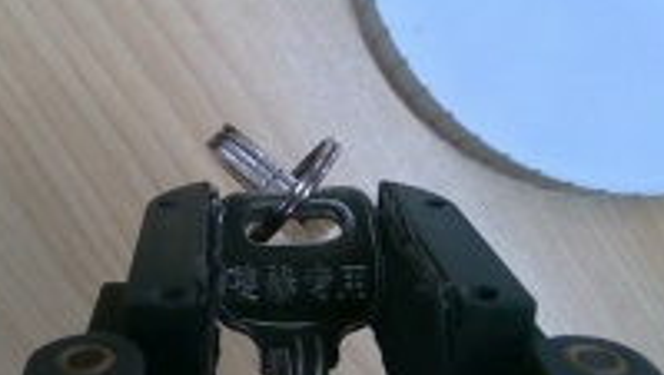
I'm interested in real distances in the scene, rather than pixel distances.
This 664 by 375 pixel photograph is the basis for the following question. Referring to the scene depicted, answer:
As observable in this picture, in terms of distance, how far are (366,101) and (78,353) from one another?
16.3cm

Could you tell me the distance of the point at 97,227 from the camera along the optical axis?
210mm

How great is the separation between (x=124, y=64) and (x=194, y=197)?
12.1cm

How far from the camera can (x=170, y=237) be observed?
0.089m

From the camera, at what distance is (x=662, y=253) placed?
0.236 metres

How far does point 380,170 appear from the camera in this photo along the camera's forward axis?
0.224 metres

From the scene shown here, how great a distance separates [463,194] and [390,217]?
0.421 feet

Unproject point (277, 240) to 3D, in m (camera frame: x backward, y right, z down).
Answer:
(-0.113, -0.009, 0.008)

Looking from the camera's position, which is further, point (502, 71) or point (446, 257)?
point (502, 71)

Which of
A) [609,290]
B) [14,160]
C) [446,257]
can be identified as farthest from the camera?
[609,290]

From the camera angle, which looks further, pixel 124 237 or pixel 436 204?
pixel 124 237

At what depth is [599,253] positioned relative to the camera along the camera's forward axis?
23.3cm

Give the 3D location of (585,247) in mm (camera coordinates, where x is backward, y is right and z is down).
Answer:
(-232, 76, 18)

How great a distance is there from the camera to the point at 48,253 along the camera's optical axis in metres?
0.208

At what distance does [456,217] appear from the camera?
0.319 feet

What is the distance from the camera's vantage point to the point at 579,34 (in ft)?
0.724

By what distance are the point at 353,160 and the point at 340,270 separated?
12.1 centimetres

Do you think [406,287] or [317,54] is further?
[317,54]

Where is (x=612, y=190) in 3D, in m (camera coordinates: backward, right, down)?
(-0.219, 0.079, 0.001)

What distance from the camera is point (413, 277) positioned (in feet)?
0.295

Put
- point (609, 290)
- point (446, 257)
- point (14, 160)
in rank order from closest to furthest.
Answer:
point (446, 257) < point (14, 160) < point (609, 290)

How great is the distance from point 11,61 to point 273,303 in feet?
0.485

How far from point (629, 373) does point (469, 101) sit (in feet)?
0.481
